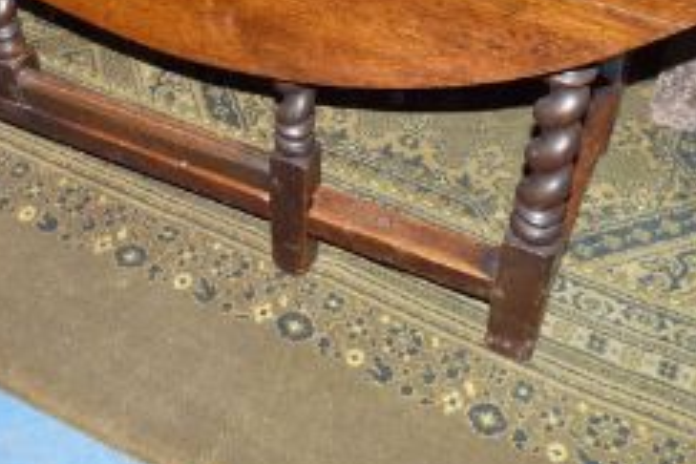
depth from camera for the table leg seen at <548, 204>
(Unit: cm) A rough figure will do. 176 centimeters
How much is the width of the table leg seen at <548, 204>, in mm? 71 millimeters
